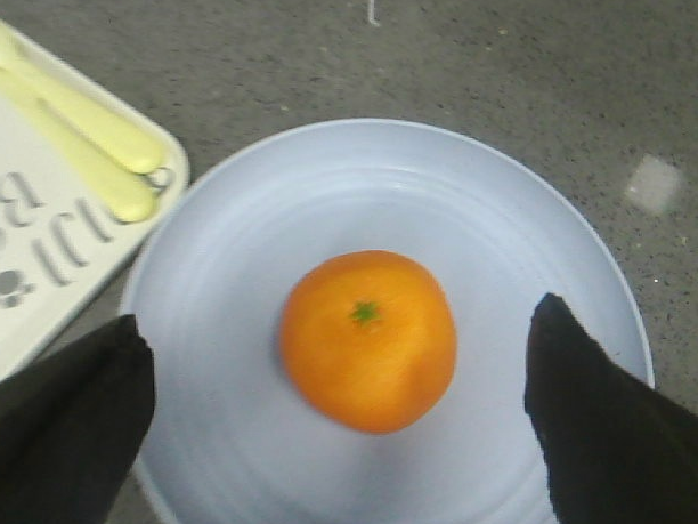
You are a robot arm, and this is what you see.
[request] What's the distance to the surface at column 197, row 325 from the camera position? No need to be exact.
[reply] 25 cm or so.
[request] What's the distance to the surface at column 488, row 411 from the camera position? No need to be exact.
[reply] 25 cm or so.
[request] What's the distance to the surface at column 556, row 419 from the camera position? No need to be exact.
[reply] 10 cm or so.
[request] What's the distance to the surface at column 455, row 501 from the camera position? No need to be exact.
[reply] 23 cm or so.
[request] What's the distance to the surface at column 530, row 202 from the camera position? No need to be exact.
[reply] 27 cm or so.
